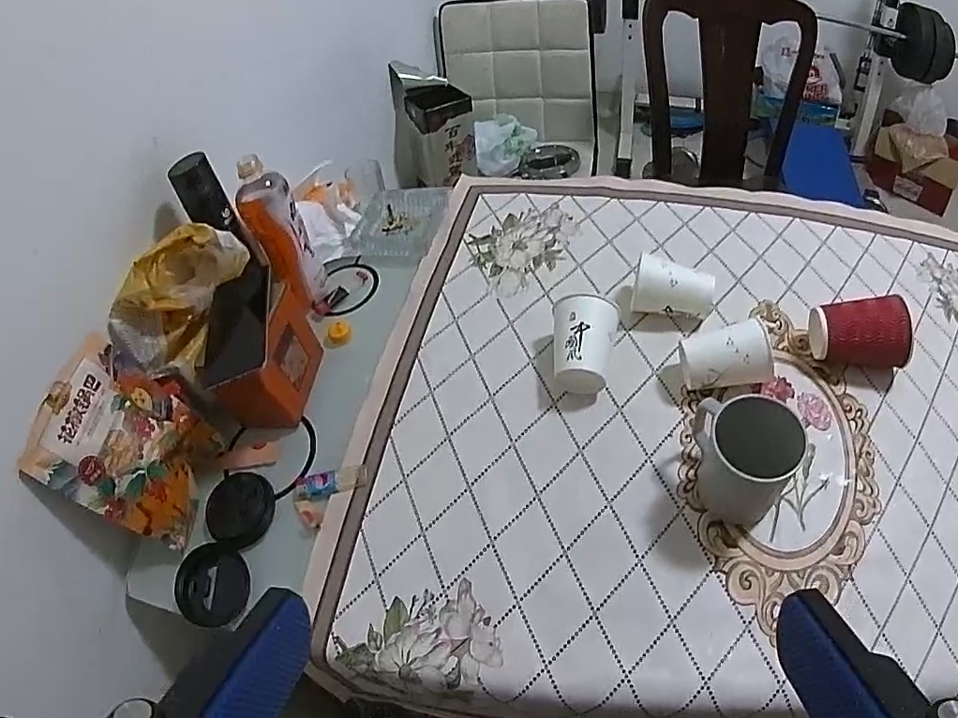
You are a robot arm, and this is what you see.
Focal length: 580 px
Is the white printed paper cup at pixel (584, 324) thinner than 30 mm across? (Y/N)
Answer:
N
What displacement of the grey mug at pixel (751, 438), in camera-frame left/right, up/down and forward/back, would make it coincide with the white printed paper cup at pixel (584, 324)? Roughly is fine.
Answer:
left: 135 mm; up: 111 mm; forward: 101 mm
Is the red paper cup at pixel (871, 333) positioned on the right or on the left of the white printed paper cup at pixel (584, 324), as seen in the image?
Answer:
right
